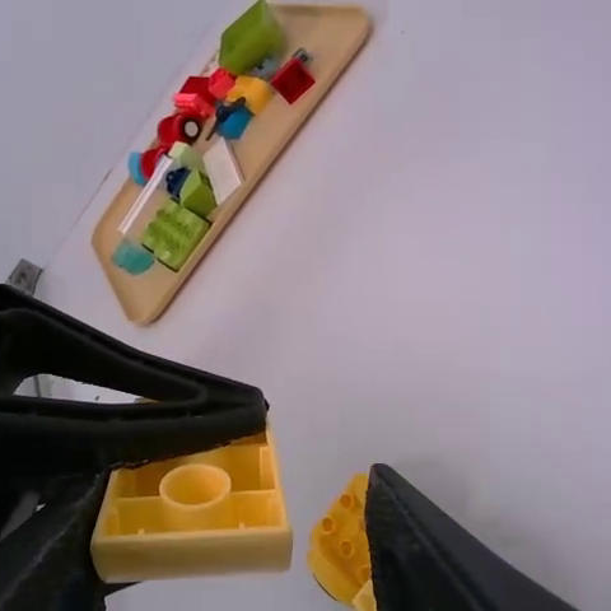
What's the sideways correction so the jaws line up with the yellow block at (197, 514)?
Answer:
In the left-right direction, the yellow block at (197, 514) is displaced from the claw by 0.7 centimeters left.
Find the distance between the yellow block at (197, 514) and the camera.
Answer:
The camera sees the yellow block at (197, 514) at a depth of 8.3 centimeters.
